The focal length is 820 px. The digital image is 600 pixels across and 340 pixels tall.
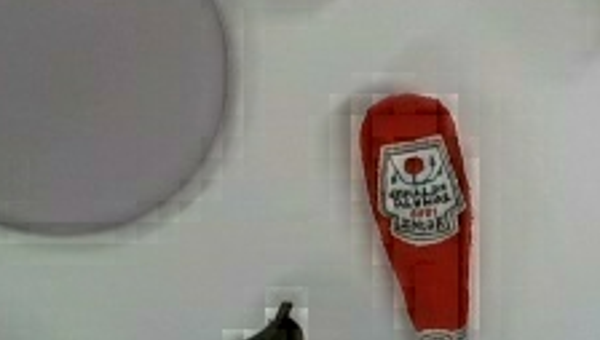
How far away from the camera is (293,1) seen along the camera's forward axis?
0.595 m

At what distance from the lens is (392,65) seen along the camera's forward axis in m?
0.593

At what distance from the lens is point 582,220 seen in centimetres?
59.6

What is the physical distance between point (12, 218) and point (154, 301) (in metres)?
0.111

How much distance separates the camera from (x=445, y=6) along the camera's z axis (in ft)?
1.940

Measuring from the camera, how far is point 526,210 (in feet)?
1.950

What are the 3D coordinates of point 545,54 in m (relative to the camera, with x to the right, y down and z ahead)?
(0.177, -0.083, 0.595)

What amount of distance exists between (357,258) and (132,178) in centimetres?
16.7

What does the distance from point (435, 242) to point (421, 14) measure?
16.4 cm

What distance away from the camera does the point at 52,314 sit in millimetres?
589

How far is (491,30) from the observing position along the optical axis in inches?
23.32

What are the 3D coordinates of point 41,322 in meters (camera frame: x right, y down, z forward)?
(-0.182, 0.108, 0.589)

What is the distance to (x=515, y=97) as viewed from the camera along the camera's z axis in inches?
23.40

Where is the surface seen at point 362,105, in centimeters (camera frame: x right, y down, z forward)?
(4.5, -4.6, 59.2)

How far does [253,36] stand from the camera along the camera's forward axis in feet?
1.948

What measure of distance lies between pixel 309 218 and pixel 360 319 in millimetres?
82

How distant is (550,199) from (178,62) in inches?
11.11

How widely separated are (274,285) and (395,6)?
217mm
